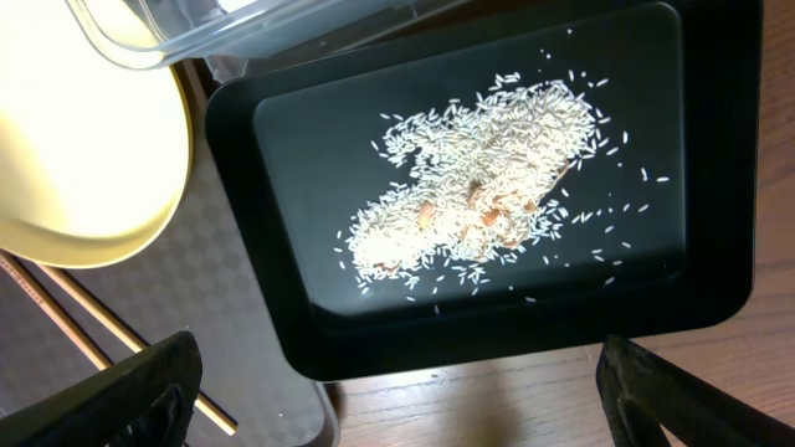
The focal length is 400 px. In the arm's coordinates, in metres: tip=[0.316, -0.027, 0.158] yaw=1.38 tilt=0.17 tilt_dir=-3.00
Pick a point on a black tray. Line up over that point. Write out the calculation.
Black tray: at (293, 119)
Going straight down, the gripper lands at: (409, 207)
Offset right in the picture ≈ -0.071 m
Offset up in the picture ≈ 0.052 m
Picture right, in the arm's axes = (cos(yaw), sin(yaw)) = (cos(1.38), sin(1.38)) = (0.190, 0.982)
Picture up, in the arm's axes = (-sin(yaw), cos(yaw)) = (-0.982, 0.190)
Move = offset right × picture right + offset up × picture up = -0.071 × (0.190, 0.982) + 0.052 × (-0.982, 0.190) = (-0.065, -0.060) m
Goal = tip + move = (0.316, -0.027) + (-0.065, -0.060) = (0.251, -0.087) m
Distance to move = √((-0.065)² + (-0.060)²) = 0.088 m
Already lined up (within 0.02 m)? 0.088 ≥ 0.02, so no
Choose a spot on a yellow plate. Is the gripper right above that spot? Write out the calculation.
Yellow plate: at (95, 126)
Going straight down, the gripper lands at: (409, 207)
Offset right in the picture ≈ -0.202 m
Offset up in the picture ≈ 0.049 m
Picture right, in the arm's axes = (cos(yaw), sin(yaw)) = (cos(1.38), sin(1.38)) = (0.190, 0.982)
Picture up, in the arm's axes = (-sin(yaw), cos(yaw)) = (-0.982, 0.190)
Move = offset right × picture right + offset up × picture up = -0.202 × (0.190, 0.982) + 0.049 × (-0.982, 0.190) = (-0.086, -0.189) m
Goal = tip + move = (0.316, -0.027) + (-0.086, -0.189) = (0.230, -0.216) m
Distance to move = √((-0.086)² + (-0.189)²) = 0.208 m
Lined up (within 0.02 m)? 0.208 ≥ 0.02, so no
